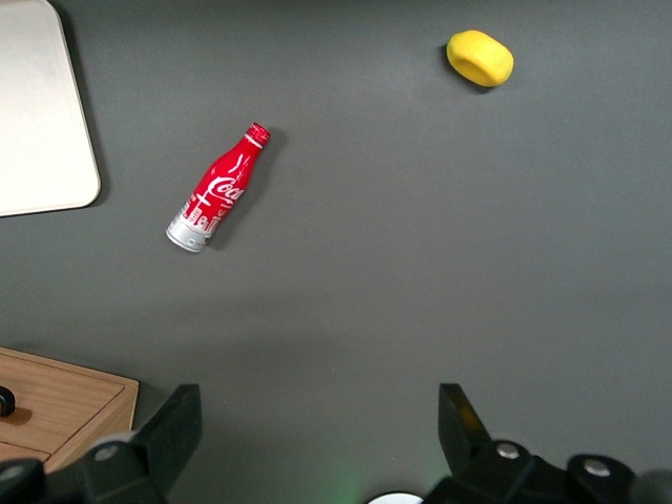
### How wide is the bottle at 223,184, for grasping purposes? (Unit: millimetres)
About 53 millimetres

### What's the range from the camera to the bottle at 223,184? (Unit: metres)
About 0.539 metres

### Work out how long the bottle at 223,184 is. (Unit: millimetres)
About 199 millimetres

